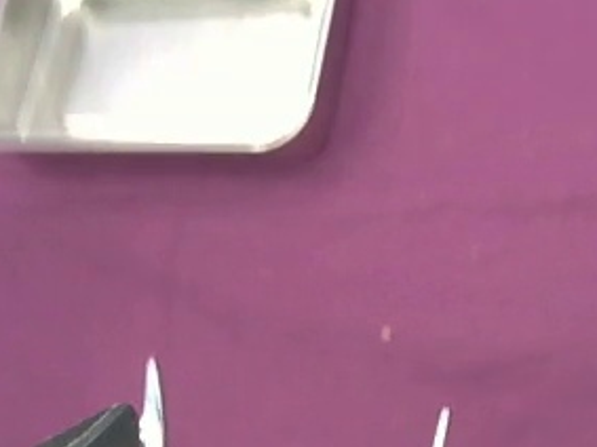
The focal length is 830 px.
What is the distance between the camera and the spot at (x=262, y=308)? 0.470 m from the camera.
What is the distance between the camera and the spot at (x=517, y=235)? 0.434 m from the camera.
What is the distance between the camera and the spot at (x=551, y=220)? 0.431 m from the camera.
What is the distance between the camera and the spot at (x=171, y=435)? 0.458 m from the camera.
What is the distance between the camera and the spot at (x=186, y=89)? 0.555 m from the camera.
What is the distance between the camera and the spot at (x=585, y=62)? 0.462 m from the camera.
